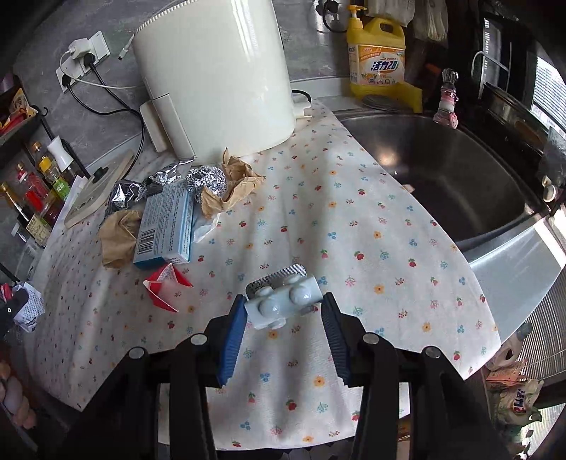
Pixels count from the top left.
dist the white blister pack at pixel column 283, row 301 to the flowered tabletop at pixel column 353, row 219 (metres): 0.106
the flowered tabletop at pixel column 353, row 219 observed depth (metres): 0.186
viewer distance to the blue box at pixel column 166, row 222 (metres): 0.209
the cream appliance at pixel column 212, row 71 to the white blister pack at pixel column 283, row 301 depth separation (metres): 0.067
